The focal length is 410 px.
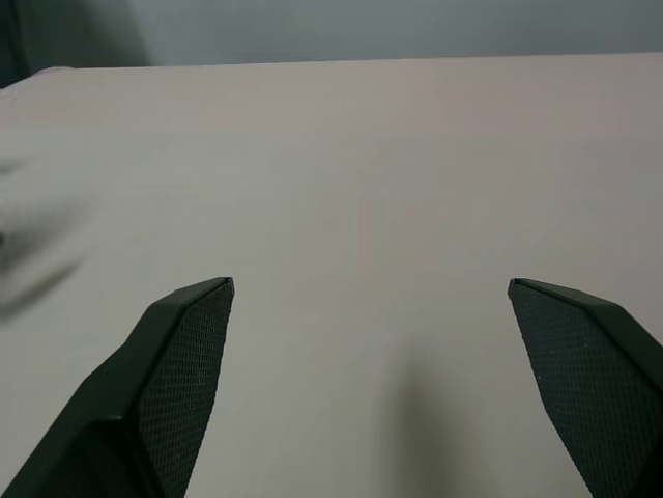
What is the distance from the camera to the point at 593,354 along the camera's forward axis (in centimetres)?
7.1

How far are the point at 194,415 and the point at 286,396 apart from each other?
8.8 centimetres

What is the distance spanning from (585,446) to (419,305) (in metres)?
0.115

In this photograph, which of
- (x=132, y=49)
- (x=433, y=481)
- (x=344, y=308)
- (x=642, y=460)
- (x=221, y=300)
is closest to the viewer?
(x=642, y=460)

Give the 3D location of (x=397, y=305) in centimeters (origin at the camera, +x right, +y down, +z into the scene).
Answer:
(3.3, 2.6, 18.9)

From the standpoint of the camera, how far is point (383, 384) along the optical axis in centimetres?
16.0

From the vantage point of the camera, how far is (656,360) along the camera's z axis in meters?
0.062

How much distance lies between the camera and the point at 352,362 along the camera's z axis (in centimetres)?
16.8

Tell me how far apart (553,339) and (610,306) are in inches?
0.54

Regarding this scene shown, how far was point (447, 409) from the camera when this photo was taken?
15.0cm

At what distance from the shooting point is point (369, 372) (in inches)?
6.46

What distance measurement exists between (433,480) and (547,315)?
0.078 m

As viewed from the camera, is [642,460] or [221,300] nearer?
[642,460]

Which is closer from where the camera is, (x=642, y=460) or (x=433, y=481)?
(x=642, y=460)

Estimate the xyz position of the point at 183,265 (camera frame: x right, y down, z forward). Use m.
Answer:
(-0.080, 0.009, 0.229)

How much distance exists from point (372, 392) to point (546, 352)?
0.278ft

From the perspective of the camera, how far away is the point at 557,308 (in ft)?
0.268

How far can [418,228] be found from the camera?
0.227m

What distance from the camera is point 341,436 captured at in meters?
0.146

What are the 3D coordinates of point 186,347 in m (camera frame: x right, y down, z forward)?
(-0.025, 0.018, 0.073)

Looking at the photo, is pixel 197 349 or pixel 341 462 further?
pixel 341 462

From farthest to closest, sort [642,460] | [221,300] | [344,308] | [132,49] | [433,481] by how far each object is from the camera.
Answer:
1. [132,49]
2. [344,308]
3. [433,481]
4. [221,300]
5. [642,460]

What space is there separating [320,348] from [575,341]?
0.372ft
